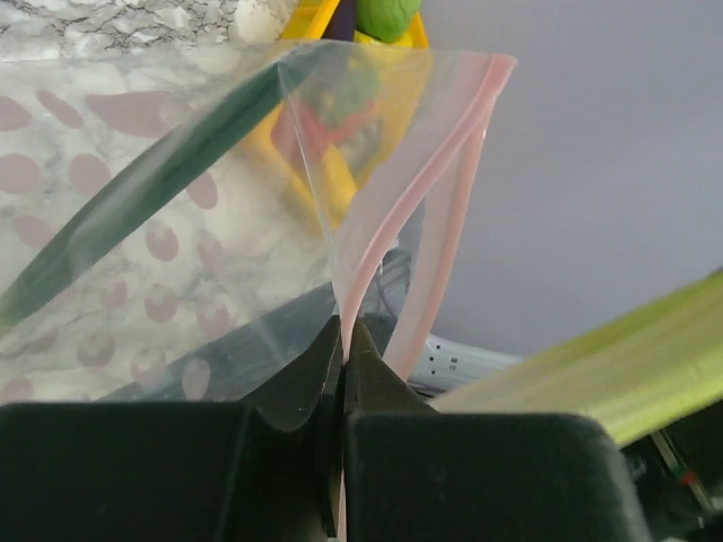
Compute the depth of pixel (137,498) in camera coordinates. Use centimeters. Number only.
2.9

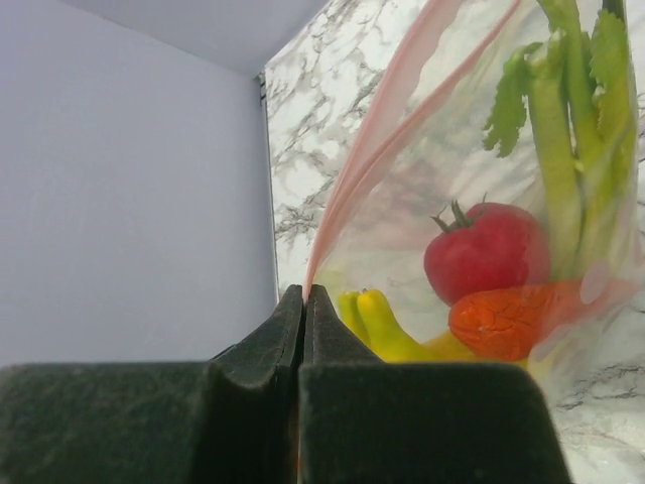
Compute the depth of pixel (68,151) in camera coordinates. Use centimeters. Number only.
58.2

